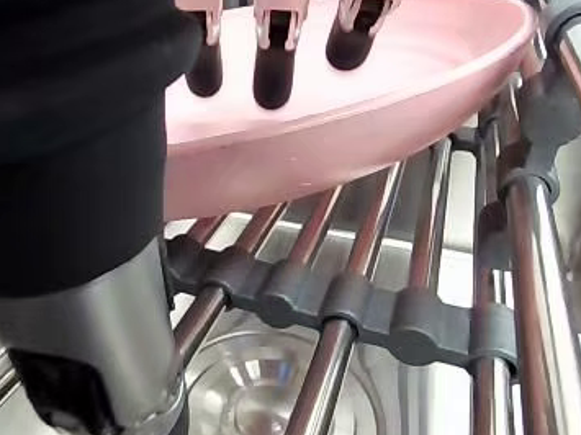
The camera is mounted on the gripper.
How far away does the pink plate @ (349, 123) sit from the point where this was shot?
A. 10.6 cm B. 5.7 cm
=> A
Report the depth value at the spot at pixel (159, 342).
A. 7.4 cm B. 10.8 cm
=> A
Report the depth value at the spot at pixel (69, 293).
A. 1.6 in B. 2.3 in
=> B
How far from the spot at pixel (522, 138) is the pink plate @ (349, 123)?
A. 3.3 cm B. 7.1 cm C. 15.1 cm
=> B
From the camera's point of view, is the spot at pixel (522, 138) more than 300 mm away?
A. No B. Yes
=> A
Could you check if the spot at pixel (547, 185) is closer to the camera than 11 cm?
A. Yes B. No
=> B
